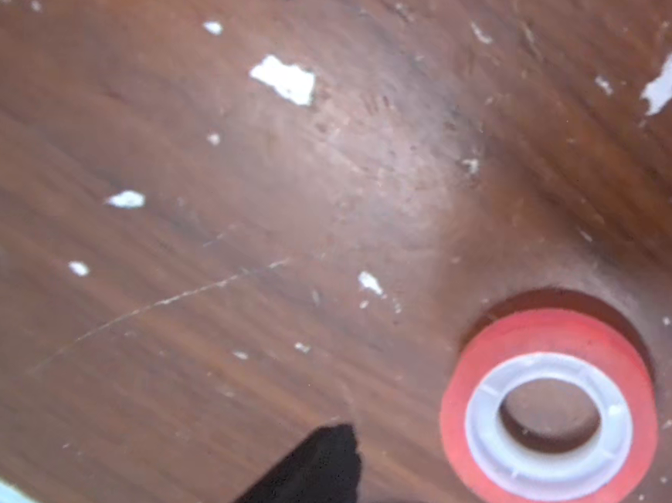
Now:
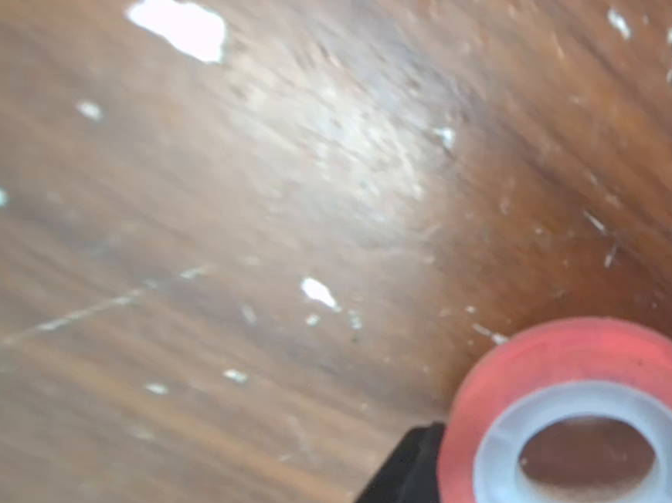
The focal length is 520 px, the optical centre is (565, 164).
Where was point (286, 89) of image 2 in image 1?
[357, 127]
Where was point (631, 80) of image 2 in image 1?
[612, 127]
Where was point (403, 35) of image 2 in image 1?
[444, 90]
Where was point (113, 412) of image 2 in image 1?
[205, 373]
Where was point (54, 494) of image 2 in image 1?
[153, 439]
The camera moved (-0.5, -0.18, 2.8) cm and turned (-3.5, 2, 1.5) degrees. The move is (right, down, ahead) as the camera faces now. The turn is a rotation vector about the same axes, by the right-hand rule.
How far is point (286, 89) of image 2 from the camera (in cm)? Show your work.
In image 1: (357, 127)
Lens distortion: small
With the camera's turn undone = (357, 127) rotated by (3.5, -2, -1.5) degrees = (333, 100)
Parallax in x = 333 - 286 = 47 px
Pixels from centre = 333 - 565 = -232 px
Depth = (focal length * move right - pixels from centre * move ahead) / parallax = (520 * (-0.5) - (-232) * 2.8) / 47 = (-260 - (-649.6)) / 47 = 389.6 / 47 = 8.3 cm
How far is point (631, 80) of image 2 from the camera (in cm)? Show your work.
In image 1: (612, 127)
Lens distortion: small
With the camera's turn undone = (612, 127) rotated by (3.5, -2, -1.5) degrees = (593, 94)
Parallax in x = 593 - 631 = -38 px
Pixels from centre = 593 - 565 = 28 px
Depth = (focal length * move right - pixels from centre * move ahead) / parallax = (520 * (-0.5) - 28 * 2.8) / (-38) = (-260 - 78.4) / (-38) = -338.4 / (-38) = 8.9 cm
